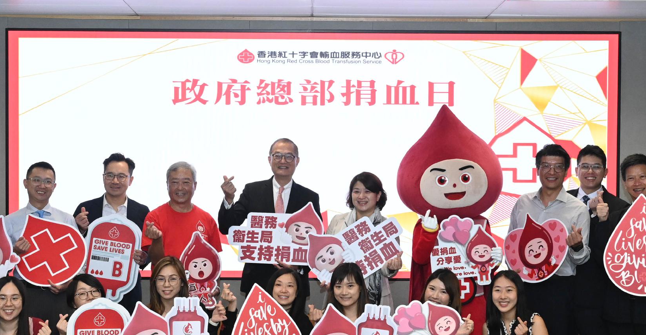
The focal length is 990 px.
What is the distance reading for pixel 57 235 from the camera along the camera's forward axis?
5.07m

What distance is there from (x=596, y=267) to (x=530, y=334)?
2.08 feet

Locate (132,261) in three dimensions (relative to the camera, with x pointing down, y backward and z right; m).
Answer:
(0.49, -5.18, -0.99)

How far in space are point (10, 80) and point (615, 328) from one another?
14.8 feet

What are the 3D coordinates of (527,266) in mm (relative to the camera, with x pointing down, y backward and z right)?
(510, -5213, 1062)

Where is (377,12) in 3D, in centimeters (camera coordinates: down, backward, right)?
(-109, -693, 38)

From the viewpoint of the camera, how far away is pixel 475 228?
5.31 m

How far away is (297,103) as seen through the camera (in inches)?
284

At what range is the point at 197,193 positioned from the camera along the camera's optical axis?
7.18m

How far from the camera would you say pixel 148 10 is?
687 cm

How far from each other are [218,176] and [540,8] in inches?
101

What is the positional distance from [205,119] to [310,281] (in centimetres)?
194

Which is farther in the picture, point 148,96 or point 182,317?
point 148,96

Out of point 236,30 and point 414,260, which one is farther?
point 236,30

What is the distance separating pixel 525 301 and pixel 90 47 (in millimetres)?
3775

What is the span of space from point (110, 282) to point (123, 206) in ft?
1.78

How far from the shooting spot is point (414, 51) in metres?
7.24

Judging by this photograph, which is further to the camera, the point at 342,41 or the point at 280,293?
the point at 342,41

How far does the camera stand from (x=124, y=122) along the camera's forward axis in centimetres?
716

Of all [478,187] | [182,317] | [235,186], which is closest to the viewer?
[182,317]

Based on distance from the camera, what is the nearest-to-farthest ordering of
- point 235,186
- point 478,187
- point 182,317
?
point 182,317, point 478,187, point 235,186

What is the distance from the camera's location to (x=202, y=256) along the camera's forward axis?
5.14 meters

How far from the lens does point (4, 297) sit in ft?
15.3
